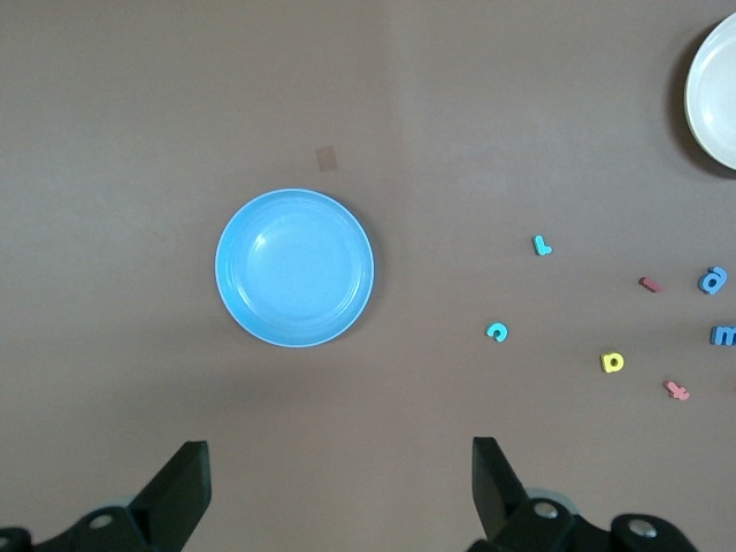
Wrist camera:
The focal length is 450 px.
> Estimate the distance between the camera and the surface at (211,457). Answer in a sentence.
In camera coordinates, the surface at (211,457) has a depth of 24.0 inches.
> Okay, the surface at (553,514) versus the surface at (619,484): which one's closer to the camera? Answer in a sentence.
Between the surface at (619,484) and the surface at (553,514), the nearer to the camera turns out to be the surface at (553,514).
> For this image, determine the depth of the surface at (345,120). Tell me briefly.
The depth of the surface at (345,120) is 21.9 inches.
> Using depth, how far is the surface at (211,457) from the surface at (345,120)? Answer in a sentence.
The Euclidean distance from the surface at (211,457) to the surface at (345,120) measures 19.1 inches.
> distance camera the surface at (261,98)
Answer in a sentence.
The distance from the camera to the surface at (261,98) is 21.8 inches.
> Looking at this photo, what's the depth of the surface at (545,529)? Answer in a sentence.
The camera sees the surface at (545,529) at a depth of 3.8 inches.
